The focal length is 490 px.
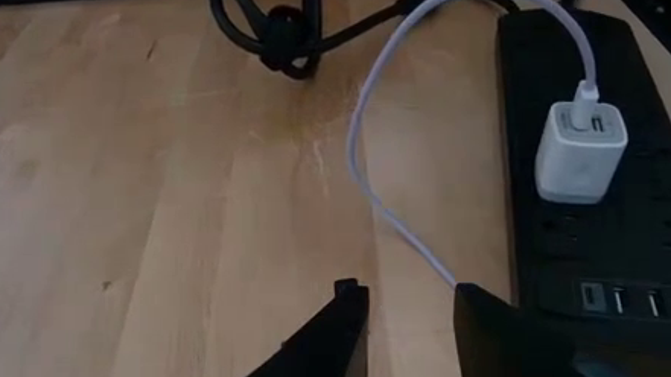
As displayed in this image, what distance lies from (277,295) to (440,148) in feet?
0.480

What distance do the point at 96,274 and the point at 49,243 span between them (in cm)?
4.3

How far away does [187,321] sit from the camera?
25.0cm

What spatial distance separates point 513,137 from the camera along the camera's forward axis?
29.0 cm

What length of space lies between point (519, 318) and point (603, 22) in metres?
0.372

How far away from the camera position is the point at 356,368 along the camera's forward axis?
7.9 cm

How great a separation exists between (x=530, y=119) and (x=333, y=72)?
162mm

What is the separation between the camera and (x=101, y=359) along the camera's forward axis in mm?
239

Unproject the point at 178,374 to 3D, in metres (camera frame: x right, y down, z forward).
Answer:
(-0.074, 0.088, 0.230)

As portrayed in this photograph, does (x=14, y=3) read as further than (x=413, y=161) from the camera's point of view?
Yes

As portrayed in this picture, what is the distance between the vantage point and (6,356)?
9.64 inches

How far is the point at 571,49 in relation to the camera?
1.154 feet

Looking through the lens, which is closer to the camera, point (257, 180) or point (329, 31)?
point (257, 180)

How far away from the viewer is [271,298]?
0.835 feet

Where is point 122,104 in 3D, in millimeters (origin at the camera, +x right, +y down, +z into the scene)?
(-161, -63, 385)

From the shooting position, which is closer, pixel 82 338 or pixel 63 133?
pixel 82 338

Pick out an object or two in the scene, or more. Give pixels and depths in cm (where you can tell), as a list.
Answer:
- white cube adapter (578, 154): 23.0 cm
- black power strip (626, 201): 24.8 cm
- thin whitish USB cable (402, 227)

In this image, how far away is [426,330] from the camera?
9.23 inches
